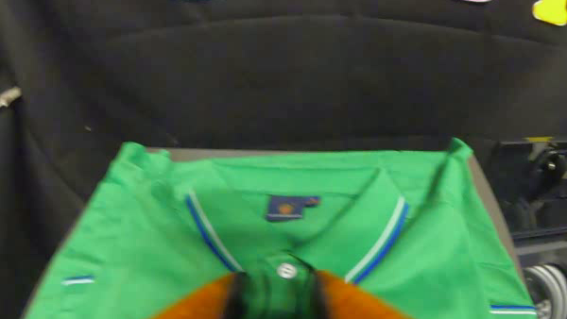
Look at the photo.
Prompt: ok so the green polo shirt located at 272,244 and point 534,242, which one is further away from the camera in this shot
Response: point 534,242

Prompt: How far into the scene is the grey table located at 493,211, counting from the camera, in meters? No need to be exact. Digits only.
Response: 0.22

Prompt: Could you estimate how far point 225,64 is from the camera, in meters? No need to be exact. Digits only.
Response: 0.66

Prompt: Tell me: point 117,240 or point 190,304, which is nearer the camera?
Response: point 190,304

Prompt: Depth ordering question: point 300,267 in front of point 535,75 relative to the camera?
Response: yes

